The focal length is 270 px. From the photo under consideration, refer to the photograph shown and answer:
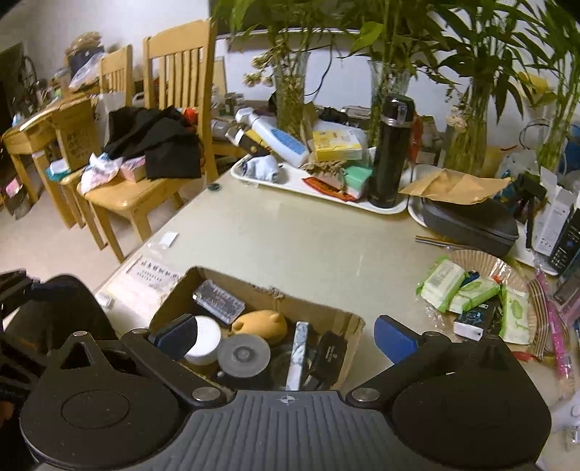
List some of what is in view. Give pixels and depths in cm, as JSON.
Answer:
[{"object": "marbled stick", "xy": [301, 348], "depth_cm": 31.3}, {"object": "open cardboard box", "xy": [348, 326], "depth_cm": 31.5}]

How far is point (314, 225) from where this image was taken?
525 mm

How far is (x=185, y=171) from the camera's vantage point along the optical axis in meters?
0.782

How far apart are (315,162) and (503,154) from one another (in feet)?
2.064

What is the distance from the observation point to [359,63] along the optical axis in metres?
0.910

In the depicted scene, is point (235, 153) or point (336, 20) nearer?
point (336, 20)

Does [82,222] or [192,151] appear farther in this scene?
[82,222]

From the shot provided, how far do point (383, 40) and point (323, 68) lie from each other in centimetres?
72.0

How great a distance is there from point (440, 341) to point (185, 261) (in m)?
0.452

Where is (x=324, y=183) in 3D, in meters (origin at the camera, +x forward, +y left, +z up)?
(0.614, -0.088, 0.157)

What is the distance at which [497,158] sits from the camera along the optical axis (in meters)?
0.604

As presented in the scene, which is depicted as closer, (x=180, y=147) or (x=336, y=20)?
(x=336, y=20)

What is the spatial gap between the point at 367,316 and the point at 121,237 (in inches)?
49.18

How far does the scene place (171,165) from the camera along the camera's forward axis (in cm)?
75.2

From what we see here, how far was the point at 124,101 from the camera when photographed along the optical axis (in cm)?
93.0

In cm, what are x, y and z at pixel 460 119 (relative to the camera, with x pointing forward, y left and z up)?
(38.1, -32.1, 24.4)

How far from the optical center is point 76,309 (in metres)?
0.285

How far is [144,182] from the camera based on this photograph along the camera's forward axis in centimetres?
72.0
